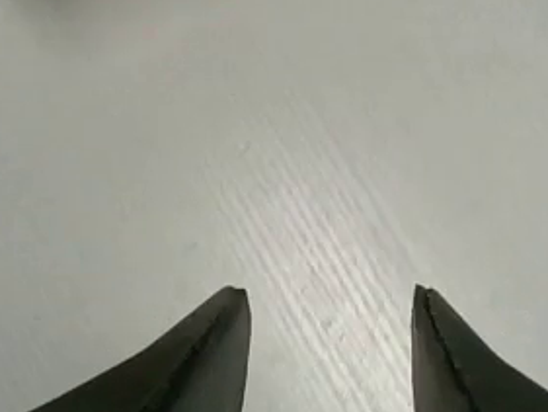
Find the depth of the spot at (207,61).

approximately 37.3 centimetres

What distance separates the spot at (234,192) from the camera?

approximately 35.4 centimetres

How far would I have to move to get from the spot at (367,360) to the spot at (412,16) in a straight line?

approximately 17.3 centimetres

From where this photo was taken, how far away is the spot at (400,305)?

approximately 33.9 centimetres

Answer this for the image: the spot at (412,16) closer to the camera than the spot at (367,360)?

no

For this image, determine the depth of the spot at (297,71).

approximately 37.2 centimetres

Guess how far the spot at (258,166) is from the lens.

approximately 35.7 centimetres

